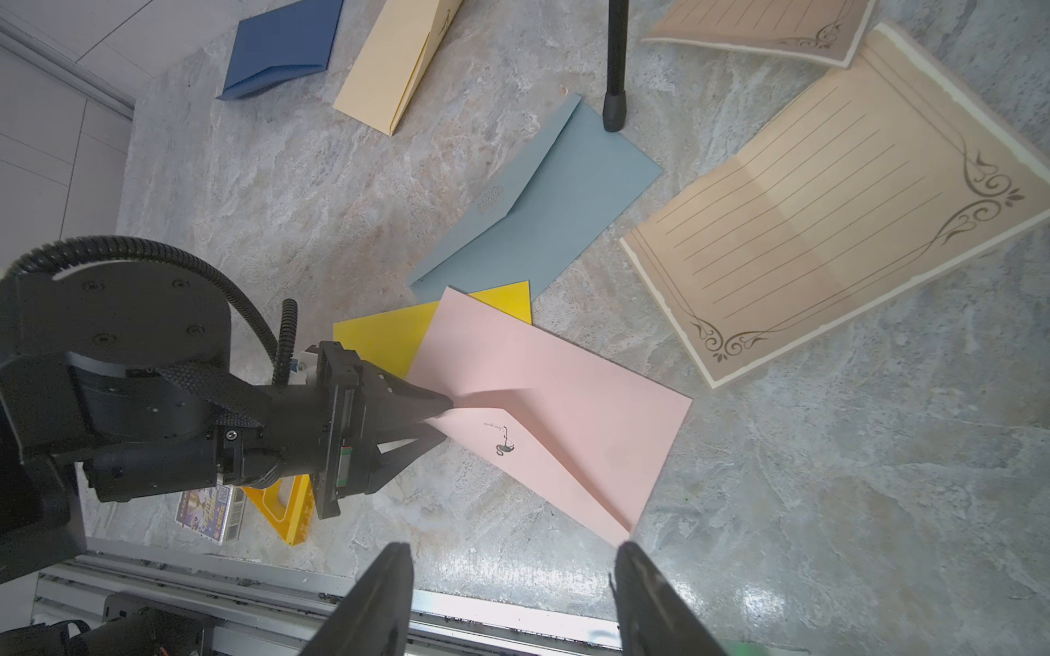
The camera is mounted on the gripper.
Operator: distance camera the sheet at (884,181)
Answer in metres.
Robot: Approx. 0.231 metres.
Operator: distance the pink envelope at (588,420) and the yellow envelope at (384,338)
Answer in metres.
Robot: Approx. 0.212 metres.
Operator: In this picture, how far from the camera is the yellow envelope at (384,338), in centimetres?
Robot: Approx. 36.5 centimetres.
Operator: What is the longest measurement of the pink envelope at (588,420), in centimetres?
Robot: Approx. 22.4 centimetres.
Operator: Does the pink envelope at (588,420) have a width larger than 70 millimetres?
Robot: Yes.
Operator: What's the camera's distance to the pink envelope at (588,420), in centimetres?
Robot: Approx. 28.0 centimetres.
